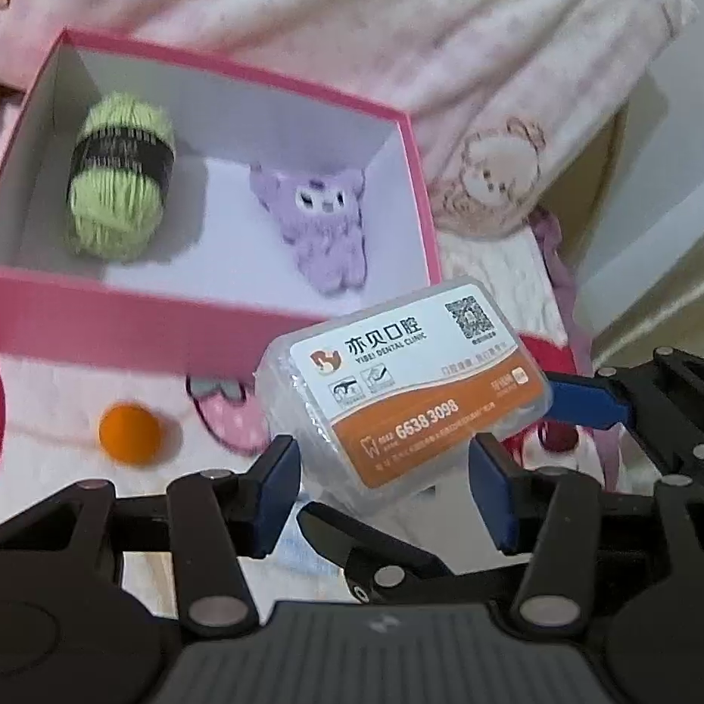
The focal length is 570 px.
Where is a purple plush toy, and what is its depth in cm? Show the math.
Location: (319, 220)
Opposite edges: (307, 176), (309, 285)
Span in pixels = sqrt((309 - 307)**2 + (285 - 176)**2) = 109 px
True span ~ 9.3 cm
Depth = focal length * true span / span in pixels = 570 * 9.3 / 109 = 48.6 cm
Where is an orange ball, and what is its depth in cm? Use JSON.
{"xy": [131, 432], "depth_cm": 30.4}
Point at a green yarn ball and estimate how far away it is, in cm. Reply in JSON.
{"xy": [122, 175], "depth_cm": 33.5}
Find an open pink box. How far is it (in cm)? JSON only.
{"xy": [19, 296], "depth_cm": 25.1}
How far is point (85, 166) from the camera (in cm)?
32.5
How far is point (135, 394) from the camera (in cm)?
35.1
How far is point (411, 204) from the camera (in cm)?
42.8
